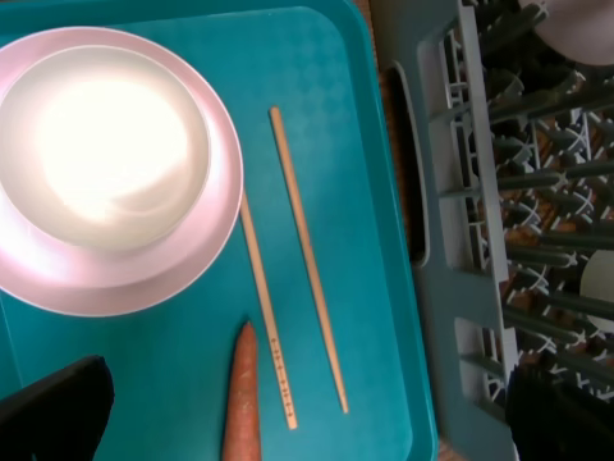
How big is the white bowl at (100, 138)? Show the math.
Physical size: about 13.5 cm
Edges: (56, 237), (146, 58)
Size in pixels = sqrt((146 - 56)^2 + (237 - 58)^2) = 200 px
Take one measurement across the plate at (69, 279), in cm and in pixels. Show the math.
Physical size: about 18.4 cm
Edges: (86, 27), (86, 315)
Size in pixels = 315 - 27 = 288 px
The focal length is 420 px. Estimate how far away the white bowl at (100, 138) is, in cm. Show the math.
Depth = focal length * physical size / size in pixels = 420 * 13.5 / 200 = 28.4 cm
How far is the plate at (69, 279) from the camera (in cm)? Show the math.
Depth = focal length * physical size / size in pixels = 420 * 18.4 / 288 = 26.8 cm
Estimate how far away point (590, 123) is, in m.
0.355
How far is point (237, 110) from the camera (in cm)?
30.2
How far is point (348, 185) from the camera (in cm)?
32.2
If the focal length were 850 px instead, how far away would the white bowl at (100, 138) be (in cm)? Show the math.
Depth = focal length * physical size / size in pixels = 850 * 13.5 / 200 = 57.4 cm
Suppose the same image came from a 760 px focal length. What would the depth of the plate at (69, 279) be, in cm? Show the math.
Depth = focal length * physical size / size in pixels = 760 * 18.4 / 288 = 48.6 cm
